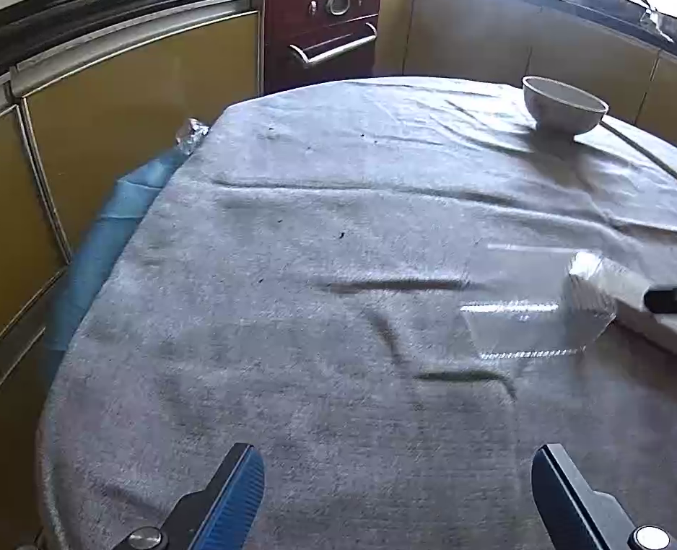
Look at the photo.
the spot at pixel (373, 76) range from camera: 124.0 centimeters
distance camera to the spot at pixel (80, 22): 32.8 centimeters
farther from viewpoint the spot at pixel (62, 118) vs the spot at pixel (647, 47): the spot at pixel (647, 47)
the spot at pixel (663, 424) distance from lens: 19.0 centimeters
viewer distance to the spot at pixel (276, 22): 65.3 centimeters
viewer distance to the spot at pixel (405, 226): 31.7 centimeters
